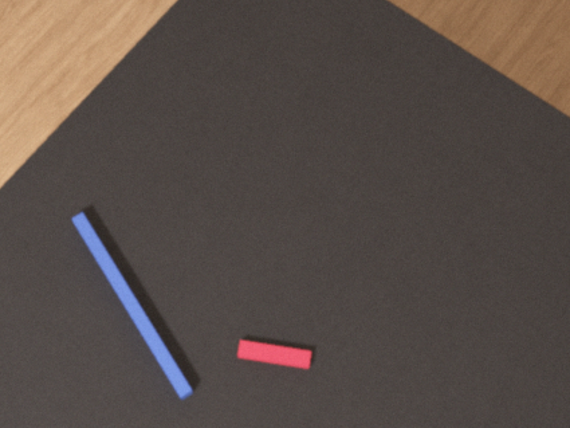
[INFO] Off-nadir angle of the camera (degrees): 21
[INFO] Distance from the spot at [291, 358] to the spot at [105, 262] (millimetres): 188
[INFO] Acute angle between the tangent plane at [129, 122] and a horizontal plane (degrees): 0
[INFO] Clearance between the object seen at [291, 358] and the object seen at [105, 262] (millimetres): 50
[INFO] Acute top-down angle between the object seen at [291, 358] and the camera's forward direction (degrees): 85
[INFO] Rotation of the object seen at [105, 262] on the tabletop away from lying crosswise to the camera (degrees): 57
